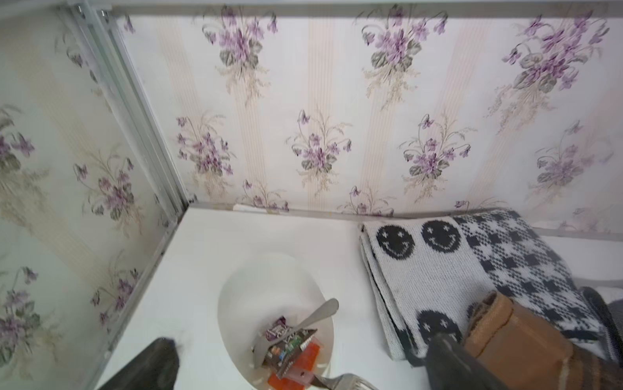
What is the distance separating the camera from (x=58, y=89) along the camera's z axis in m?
0.344

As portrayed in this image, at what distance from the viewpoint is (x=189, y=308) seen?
428mm

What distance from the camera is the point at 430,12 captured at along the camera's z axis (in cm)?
34.2

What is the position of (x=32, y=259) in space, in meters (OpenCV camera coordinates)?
(-0.352, 0.076, 0.321)

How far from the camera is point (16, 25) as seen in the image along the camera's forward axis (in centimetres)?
29.5

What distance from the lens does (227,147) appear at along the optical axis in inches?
19.38

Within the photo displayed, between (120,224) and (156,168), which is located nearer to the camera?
(120,224)

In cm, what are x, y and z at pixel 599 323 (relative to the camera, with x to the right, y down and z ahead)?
(39.6, 16.6, 37.3)

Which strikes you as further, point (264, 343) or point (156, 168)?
point (156, 168)

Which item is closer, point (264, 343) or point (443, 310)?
point (264, 343)

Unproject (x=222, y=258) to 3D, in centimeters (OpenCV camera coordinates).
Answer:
(-17.0, 11.3, 49.7)

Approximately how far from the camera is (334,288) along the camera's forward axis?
449 mm

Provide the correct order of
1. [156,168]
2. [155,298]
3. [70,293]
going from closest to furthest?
[70,293] → [155,298] → [156,168]

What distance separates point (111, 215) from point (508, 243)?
668mm

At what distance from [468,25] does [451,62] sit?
0.042 m

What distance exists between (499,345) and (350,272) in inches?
8.65

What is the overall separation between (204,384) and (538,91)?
602 millimetres

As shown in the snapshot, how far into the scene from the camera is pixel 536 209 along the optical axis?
0.509 metres

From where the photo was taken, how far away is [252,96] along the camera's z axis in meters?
0.433

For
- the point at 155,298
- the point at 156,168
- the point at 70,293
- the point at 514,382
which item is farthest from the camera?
the point at 156,168

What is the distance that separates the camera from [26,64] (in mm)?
307

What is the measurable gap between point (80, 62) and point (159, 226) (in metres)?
0.300

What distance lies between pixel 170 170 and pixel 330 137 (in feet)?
1.092
